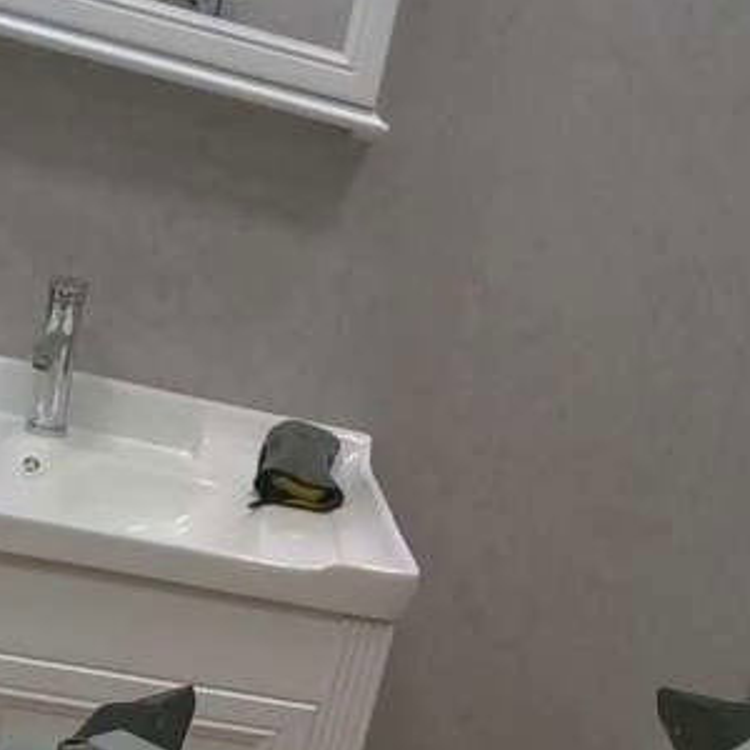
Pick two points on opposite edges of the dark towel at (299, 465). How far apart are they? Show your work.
Physical span ≈ 9.0 cm
Opposite edges: (259, 462), (334, 468)
Apparent span = sqrt((334 - 259)^2 + (468 - 462)^2) = 75 px
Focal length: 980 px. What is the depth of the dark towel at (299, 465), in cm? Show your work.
Depth = focal length * physical span / apparent span = 980 * 9.0 / 75 = 117.6 cm
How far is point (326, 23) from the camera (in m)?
1.094
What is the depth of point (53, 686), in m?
0.857
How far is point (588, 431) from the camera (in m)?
1.334
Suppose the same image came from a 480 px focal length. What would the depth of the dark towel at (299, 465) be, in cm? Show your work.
Depth = focal length * physical span / apparent span = 480 * 9.0 / 75 = 57.6 cm
